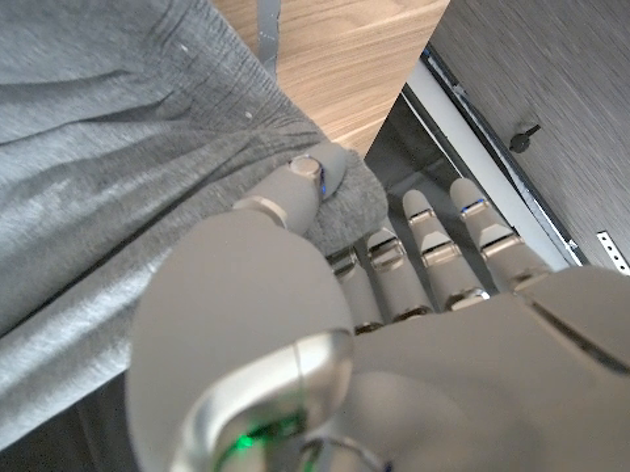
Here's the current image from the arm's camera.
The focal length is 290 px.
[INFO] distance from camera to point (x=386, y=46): 0.312 metres
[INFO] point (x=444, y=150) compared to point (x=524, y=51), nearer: point (x=444, y=150)
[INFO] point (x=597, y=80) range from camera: 1.105 metres
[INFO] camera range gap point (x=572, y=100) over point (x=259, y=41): 0.953 metres
